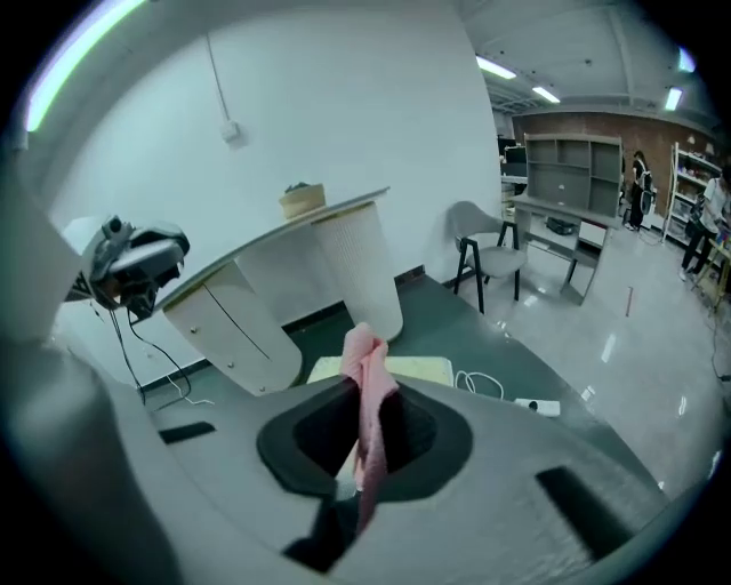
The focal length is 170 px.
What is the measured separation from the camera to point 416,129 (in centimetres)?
86.3

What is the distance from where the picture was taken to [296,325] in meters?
1.24

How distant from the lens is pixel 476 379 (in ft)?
2.02

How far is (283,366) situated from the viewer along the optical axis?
81.5 centimetres

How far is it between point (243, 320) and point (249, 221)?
22.80 inches

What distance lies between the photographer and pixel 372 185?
0.97 m

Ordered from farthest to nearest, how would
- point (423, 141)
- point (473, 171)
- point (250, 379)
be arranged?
point (473, 171) > point (423, 141) > point (250, 379)

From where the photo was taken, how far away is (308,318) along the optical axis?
1.25m

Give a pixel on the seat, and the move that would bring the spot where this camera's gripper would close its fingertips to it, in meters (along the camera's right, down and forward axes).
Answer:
(417,369), offset (0.117, 0.128, 0.240)

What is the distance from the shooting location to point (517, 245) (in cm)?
103.1

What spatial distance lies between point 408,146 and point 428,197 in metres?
0.37

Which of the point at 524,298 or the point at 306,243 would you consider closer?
the point at 306,243

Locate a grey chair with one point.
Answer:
(486, 234)

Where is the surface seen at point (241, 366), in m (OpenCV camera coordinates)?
(-0.567, 0.359, 0.635)

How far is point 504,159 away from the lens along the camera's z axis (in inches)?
97.92

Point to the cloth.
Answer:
[367, 393]

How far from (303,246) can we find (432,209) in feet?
3.11

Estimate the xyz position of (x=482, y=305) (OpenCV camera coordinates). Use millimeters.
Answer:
(807, 132, 1067)

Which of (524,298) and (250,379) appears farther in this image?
(524,298)

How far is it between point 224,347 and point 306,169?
3.194 feet
